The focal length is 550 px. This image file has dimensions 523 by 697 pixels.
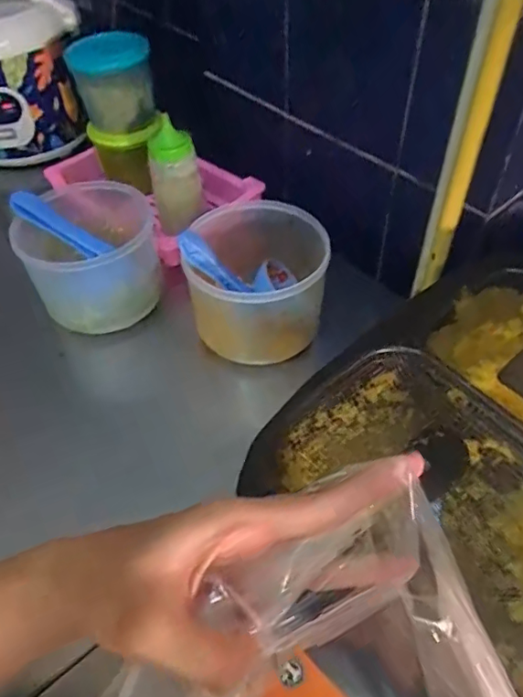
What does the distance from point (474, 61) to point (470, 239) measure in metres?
0.193

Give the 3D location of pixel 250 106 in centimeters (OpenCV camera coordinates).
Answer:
(-1.9, -42.6, 97.1)

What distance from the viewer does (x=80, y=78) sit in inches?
32.33

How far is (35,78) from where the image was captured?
879 millimetres

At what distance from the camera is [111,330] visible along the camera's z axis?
73.5 centimetres

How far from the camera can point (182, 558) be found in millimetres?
217

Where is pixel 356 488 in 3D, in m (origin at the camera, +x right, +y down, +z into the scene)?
(0.040, 0.059, 0.232)

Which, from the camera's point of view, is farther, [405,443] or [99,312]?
[99,312]

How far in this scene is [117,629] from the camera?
0.677 feet

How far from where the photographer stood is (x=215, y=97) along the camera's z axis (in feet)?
3.056

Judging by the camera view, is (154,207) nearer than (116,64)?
No

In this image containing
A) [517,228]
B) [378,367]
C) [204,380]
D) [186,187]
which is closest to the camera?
[378,367]

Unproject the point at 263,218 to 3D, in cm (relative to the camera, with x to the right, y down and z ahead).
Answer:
(0.3, -16.6, 70.2)

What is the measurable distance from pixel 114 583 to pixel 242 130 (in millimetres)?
961

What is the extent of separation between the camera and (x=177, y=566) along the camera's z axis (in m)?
0.216

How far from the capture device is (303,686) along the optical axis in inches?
15.86

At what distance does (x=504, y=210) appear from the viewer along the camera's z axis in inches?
25.29

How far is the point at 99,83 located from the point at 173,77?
0.114 metres

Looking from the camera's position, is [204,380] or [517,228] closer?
[517,228]

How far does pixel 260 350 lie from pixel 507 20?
15.88 inches

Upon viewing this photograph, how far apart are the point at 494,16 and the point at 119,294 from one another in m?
0.489

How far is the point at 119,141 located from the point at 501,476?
702 mm

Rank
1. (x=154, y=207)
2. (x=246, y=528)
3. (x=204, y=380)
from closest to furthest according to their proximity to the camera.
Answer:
(x=246, y=528), (x=204, y=380), (x=154, y=207)
